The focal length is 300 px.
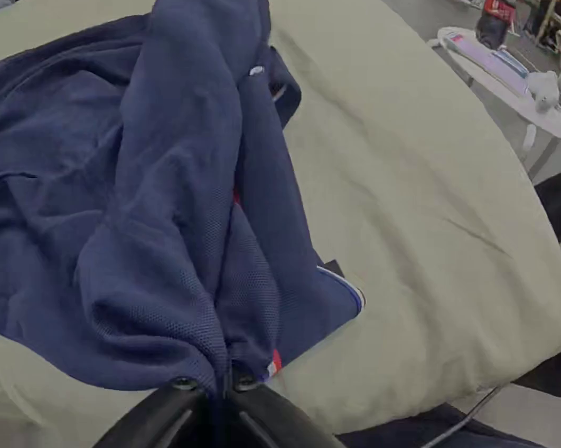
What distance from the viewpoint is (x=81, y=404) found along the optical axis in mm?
120

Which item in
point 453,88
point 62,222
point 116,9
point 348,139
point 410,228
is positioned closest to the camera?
point 62,222

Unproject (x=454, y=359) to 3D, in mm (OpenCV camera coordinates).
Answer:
(113, 80, 159)

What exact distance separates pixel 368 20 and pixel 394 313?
1.360ft

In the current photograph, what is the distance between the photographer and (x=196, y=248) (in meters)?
0.13

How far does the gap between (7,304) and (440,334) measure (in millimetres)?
276

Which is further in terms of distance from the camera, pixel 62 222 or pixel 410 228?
pixel 410 228

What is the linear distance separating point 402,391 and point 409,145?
0.18 metres

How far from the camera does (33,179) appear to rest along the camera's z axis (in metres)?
0.17

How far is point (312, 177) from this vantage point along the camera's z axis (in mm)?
212

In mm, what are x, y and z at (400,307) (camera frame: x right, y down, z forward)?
(74, 49, 171)

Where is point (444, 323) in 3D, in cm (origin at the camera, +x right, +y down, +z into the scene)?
(10.6, 5.9, 16.8)

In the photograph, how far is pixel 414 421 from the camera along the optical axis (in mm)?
153

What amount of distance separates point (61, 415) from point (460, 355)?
0.24 metres

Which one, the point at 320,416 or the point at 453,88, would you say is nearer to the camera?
the point at 320,416

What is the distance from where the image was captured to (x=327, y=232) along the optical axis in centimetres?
19.2

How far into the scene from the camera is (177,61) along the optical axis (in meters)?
0.16

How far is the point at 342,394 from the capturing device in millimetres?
147

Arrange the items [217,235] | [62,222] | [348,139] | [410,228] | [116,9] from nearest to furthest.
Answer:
[217,235] → [62,222] → [410,228] → [348,139] → [116,9]

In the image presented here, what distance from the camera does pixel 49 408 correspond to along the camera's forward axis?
114 mm

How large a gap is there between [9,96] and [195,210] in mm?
279

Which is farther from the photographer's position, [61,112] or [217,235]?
[61,112]

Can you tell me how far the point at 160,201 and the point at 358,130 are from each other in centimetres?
17.4
